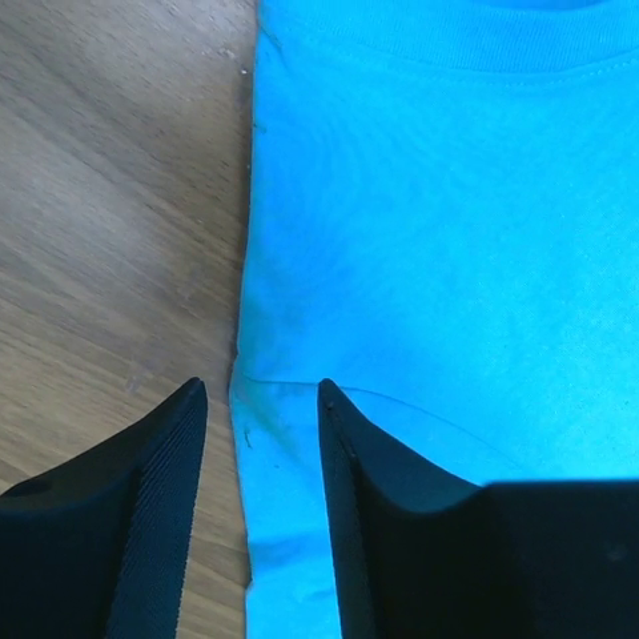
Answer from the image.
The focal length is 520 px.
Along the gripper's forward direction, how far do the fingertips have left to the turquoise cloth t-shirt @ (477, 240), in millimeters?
It's 50 mm.
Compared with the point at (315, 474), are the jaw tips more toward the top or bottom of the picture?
The jaw tips are nearer the top of the picture than the point at (315, 474).
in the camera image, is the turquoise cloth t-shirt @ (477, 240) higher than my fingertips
Yes.
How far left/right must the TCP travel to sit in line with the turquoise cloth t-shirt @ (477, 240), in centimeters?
Around 7.1 cm right.
